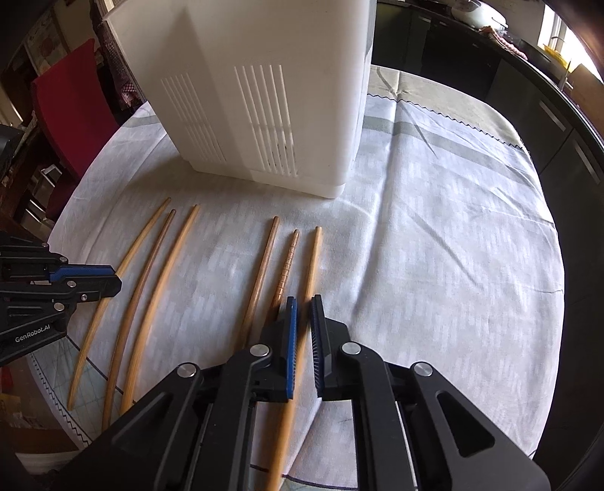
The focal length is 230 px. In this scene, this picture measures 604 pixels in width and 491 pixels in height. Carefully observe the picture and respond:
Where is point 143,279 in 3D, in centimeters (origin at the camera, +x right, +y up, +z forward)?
(-11.5, -2.2, 14.2)

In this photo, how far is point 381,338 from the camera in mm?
119

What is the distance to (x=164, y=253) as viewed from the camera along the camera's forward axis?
0.500 feet

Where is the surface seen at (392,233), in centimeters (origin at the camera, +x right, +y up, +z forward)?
(6.0, 1.0, 14.4)

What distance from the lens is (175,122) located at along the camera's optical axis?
125 mm

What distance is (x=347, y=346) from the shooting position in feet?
0.265

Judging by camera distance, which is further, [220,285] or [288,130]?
[220,285]

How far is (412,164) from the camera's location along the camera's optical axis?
0.550ft

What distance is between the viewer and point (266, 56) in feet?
0.229

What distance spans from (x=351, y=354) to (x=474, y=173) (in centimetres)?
19.9

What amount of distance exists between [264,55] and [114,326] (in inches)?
7.88

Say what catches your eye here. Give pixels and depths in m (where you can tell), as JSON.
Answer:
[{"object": "red chair", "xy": [71, 113]}, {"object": "white slotted utensil holder", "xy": [264, 86], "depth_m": 0.085}]

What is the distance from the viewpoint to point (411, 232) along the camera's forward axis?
0.144 metres

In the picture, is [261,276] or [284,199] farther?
[284,199]

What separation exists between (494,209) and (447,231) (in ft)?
0.215

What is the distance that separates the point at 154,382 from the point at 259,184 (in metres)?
0.162

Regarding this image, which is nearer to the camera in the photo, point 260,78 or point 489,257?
point 260,78

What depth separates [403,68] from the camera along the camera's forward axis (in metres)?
1.173
